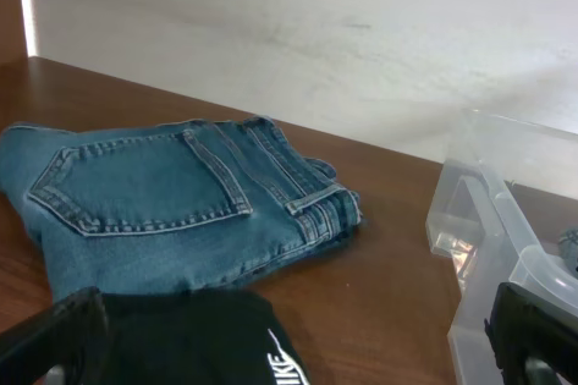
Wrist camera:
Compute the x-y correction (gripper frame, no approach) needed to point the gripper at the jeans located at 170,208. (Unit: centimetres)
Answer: 10.4 centimetres to the left, then 9.4 centimetres down
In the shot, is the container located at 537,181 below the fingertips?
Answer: No
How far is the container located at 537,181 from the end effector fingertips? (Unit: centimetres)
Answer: 41.7 centimetres
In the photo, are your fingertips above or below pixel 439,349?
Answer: Above
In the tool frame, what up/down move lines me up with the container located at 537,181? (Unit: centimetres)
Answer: 13.0 centimetres down
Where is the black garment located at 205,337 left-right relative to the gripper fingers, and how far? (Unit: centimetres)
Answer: 6.0 centimetres to the left
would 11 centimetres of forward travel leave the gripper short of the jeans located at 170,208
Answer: Yes
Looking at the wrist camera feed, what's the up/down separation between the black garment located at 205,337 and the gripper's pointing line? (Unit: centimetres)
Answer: 13.1 centimetres down
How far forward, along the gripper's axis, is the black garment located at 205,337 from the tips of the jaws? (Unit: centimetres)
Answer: 10.2 centimetres
